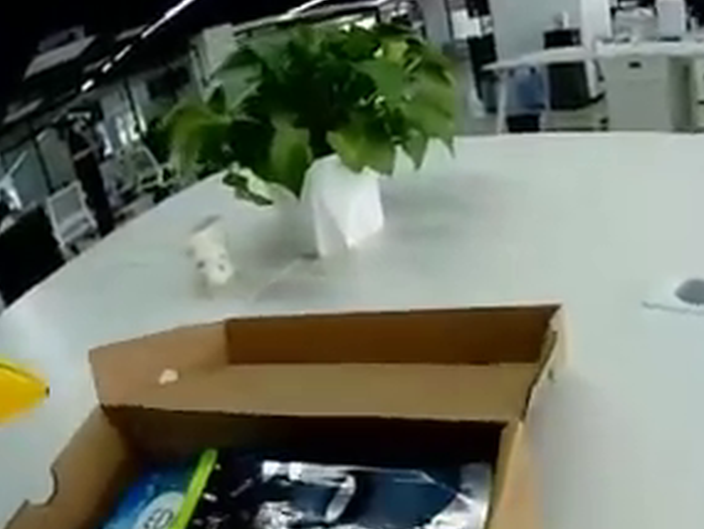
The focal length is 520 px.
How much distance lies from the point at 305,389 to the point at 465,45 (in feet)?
18.189

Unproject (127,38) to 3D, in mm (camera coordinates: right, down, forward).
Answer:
(-2842, -2640, 5407)

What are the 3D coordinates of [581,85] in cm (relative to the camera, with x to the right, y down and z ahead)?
(184.0, -158.4, 395.7)

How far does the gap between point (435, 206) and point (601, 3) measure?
5107 mm

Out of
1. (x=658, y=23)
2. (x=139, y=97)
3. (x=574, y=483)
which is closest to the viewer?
(x=574, y=483)

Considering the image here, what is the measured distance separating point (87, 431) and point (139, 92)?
244.58 inches

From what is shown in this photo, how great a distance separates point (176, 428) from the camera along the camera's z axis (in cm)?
30.4

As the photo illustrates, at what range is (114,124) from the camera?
5.490 metres

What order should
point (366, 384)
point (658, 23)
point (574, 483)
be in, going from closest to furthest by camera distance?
1. point (574, 483)
2. point (366, 384)
3. point (658, 23)

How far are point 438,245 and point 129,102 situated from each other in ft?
19.689

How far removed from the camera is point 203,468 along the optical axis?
0.856ft

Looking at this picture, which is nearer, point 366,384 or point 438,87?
point 366,384

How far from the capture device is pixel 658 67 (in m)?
2.438

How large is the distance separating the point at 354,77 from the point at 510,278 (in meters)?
0.290

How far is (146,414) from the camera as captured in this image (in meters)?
0.313

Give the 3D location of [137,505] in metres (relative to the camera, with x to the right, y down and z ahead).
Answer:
(-0.155, 0.148, 0.304)

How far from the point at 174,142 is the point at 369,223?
285mm

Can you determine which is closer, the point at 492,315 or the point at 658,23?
the point at 492,315

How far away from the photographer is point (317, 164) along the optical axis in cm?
63.5

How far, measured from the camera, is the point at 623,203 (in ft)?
1.882

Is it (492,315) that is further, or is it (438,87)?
(438,87)

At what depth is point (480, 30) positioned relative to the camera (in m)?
5.116

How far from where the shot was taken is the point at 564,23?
14.466 feet
